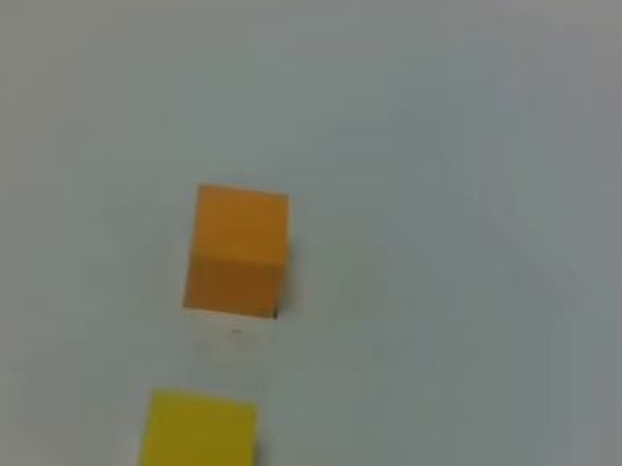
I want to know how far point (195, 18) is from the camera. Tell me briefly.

Relative to the camera, point (195, 18) sits at a depth of 58.0 centimetres.

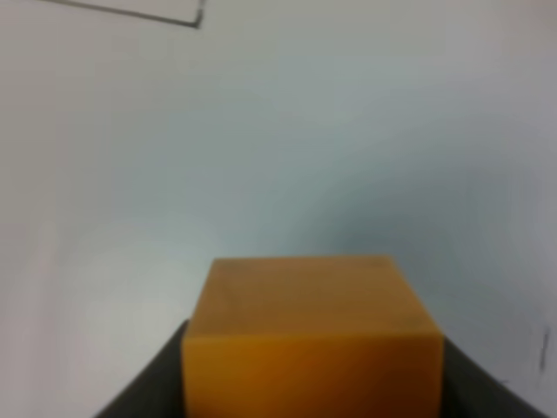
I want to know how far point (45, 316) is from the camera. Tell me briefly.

Relative to the camera, point (45, 316) sits at a depth of 26.8 centimetres.

